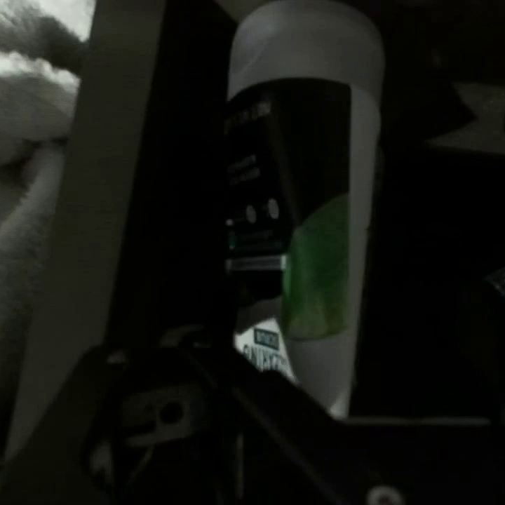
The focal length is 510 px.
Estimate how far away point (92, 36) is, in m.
0.135
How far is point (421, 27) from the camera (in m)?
0.144
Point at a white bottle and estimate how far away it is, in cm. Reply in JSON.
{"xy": [308, 55], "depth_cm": 13.0}
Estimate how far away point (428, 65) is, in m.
0.162
